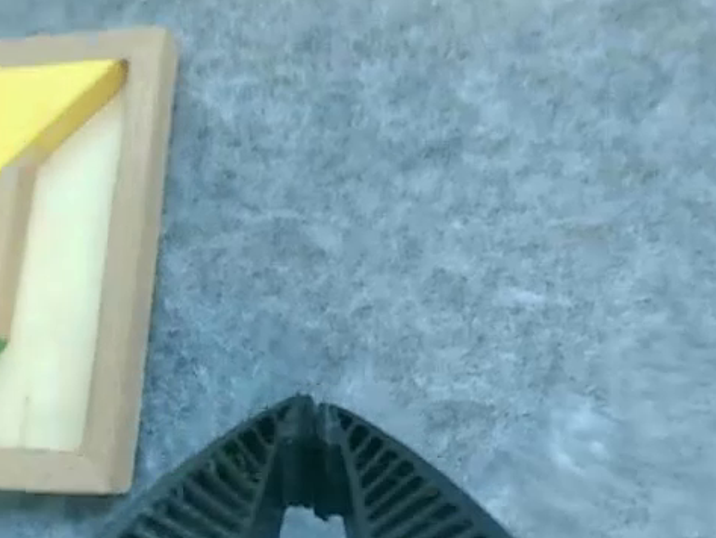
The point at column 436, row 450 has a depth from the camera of 0.153 m.
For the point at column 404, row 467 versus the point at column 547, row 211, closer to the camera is the point at column 404, row 467.
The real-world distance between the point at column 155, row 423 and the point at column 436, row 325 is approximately 0.073 m.
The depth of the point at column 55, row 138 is 0.188 m.
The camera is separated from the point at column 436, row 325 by 0.161 m.
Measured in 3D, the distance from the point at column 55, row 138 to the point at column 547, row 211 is 0.132 m.
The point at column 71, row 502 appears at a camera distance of 0.164 m.
